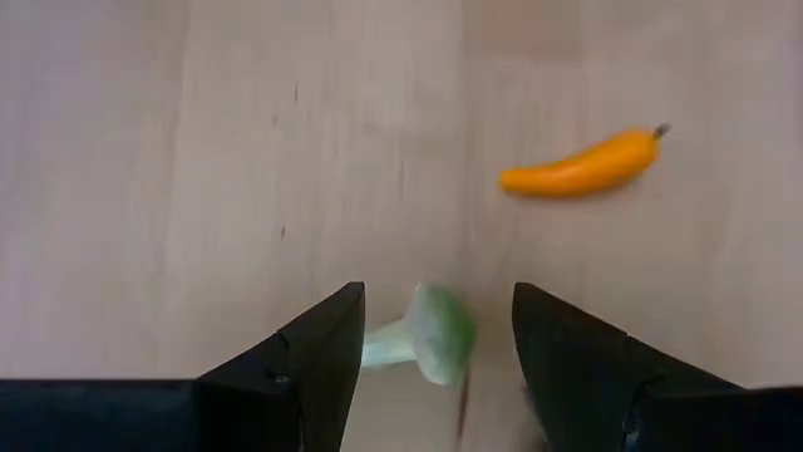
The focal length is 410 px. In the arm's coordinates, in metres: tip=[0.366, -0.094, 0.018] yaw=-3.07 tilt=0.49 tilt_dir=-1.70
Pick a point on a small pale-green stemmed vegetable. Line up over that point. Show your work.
Small pale-green stemmed vegetable: pixel (432, 333)
Where the gripper would land: (438, 299)
Error right in the image: about -0.002 m
Error up in the image: about -0.009 m
Image right, in the arm's axes = (cos(yaw), sin(yaw)) = (cos(-3.07), sin(-3.07)) = (-0.997, -0.072)
Image up, in the arm's axes = (-sin(yaw), cos(yaw)) = (0.072, -0.997)
Move = error right * image right + error up * image up = -0.002 * (-0.997, -0.072) + (-0.009) * (0.072, -0.997) = (0.001, 0.009) m
Goal = tip + move = (0.366, -0.094) + (0.001, 0.009) = (0.367, -0.085) m
Distance to move = sqrt(0.001^2 + 0.009^2) = 0.009 m
Lined up to begin with (within 0.02 m)? 0.009 < 0.02, so yes
